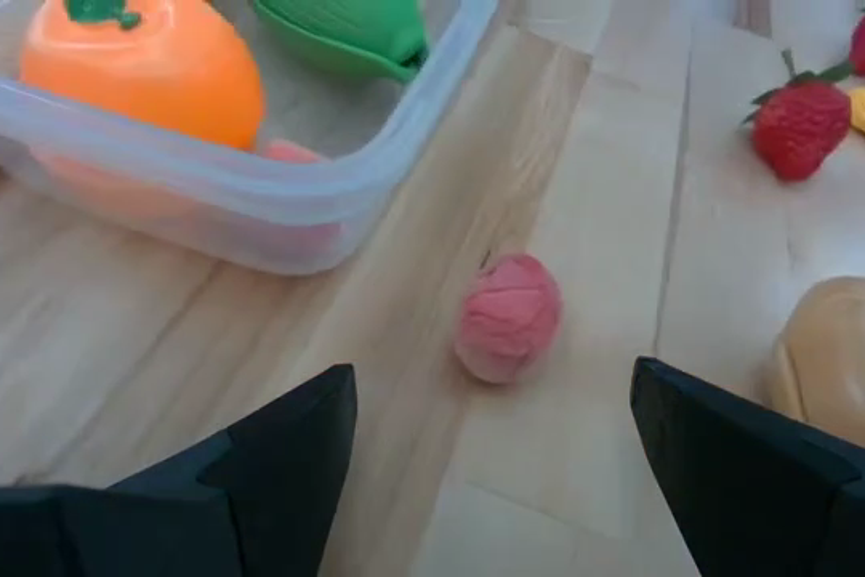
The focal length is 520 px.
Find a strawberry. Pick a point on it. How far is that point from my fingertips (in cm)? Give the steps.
Where the fingertips would meet: at (492, 385), depth ≈ 11.0 cm
Strawberry: at (800, 119), depth ≈ 19.3 cm
Forward = object depth − fingertip depth = 19.3 − 11.0 = 8.3 cm
Right of the fingertips ≈ 12.3 cm
Down from the fingertips ≈ -8.5 cm
Total distance = √(forward² + right² + down²) = √(8.3² + 12.3² + (-8.5)²) = 17.1 cm
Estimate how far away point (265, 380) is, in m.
0.124
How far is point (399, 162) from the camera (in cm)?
9.9
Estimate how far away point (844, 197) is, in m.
0.205
